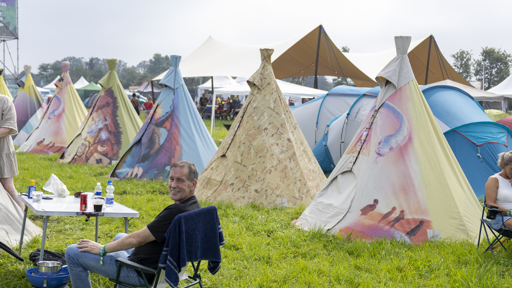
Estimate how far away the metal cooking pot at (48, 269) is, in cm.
374.2
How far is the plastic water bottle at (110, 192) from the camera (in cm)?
480.5
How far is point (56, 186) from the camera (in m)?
4.914
